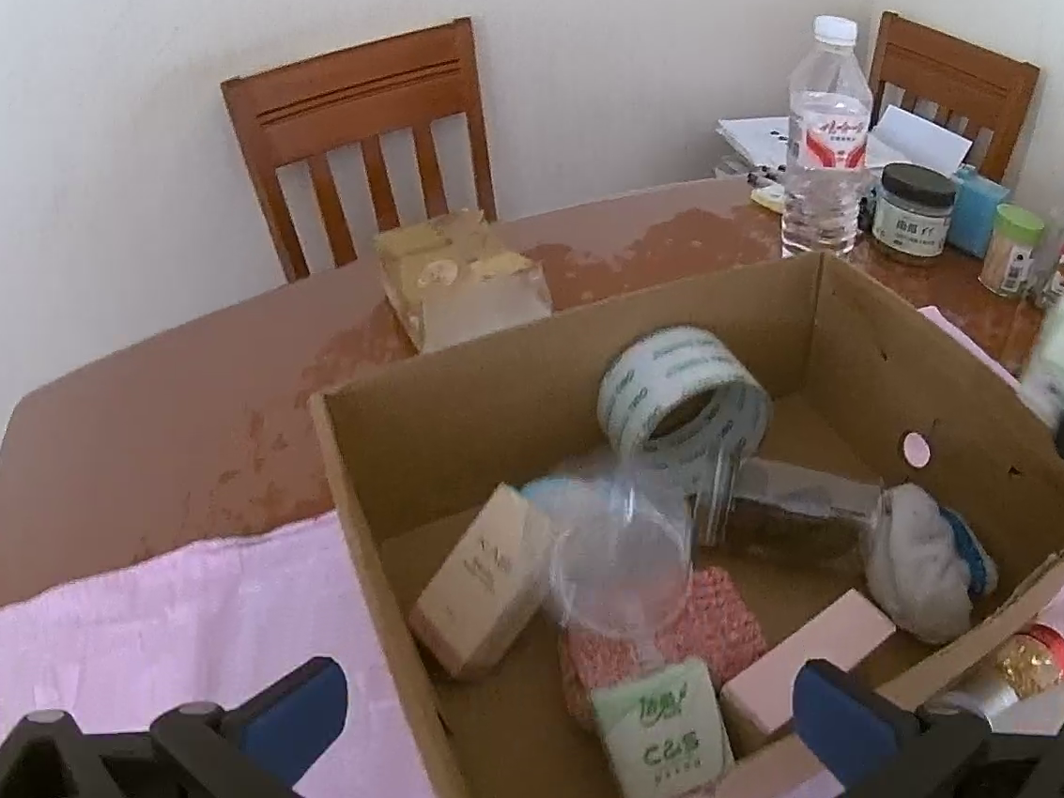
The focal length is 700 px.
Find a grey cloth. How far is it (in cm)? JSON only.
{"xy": [927, 569], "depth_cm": 29.4}
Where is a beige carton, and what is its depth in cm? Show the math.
Position in the image: (481, 592)
Endpoints: (435, 659), (545, 512)
Span in the image = √((545 - 435)² + (659 - 512)²) = 184 px
Actual span ≈ 8.2 cm
Distance from the camera = focal length · actual span / span in the image = 700 · 8.2 / 184 = 31.2 cm
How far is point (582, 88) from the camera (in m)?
1.05
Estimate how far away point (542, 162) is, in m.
1.11
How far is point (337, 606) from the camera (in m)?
0.34
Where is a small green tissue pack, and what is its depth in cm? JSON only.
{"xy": [661, 738], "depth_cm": 24.7}
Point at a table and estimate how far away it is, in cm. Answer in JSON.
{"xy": [157, 423], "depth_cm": 45.4}
